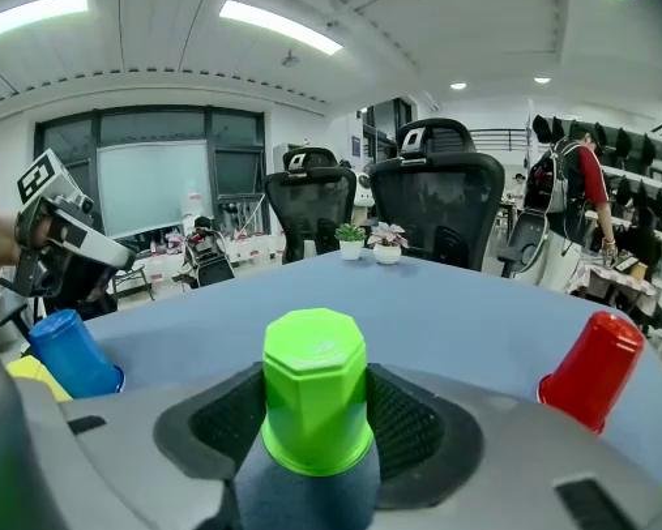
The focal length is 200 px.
Q: Estimate depth: the spot at pixel x=260, y=163.
A: 310 cm
Q: Say the depth of the spot at pixel x=264, y=136.
A: 296 cm
Q: What's the z-distance of the spot at pixel x=221, y=136 from the camera?
A: 256 cm
Q: From the camera, how far is the spot at pixel x=415, y=179?
A: 65 cm
